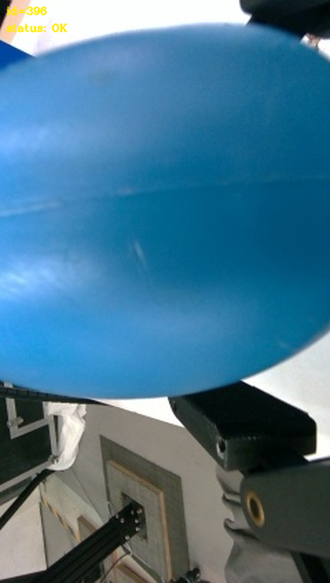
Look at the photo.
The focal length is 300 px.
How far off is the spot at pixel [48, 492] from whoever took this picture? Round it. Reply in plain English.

Around 2.3m.

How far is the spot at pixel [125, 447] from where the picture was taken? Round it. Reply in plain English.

Looks like 1.5m.

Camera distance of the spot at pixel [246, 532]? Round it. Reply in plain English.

Maybe 0.3m.

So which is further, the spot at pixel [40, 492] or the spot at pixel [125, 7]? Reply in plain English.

The spot at pixel [40, 492] is further.

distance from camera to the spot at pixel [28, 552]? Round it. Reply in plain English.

Looks like 2.3m.

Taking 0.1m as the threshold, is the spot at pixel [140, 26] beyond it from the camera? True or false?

True.

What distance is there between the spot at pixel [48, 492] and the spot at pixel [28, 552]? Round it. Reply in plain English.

I get 0.5m.

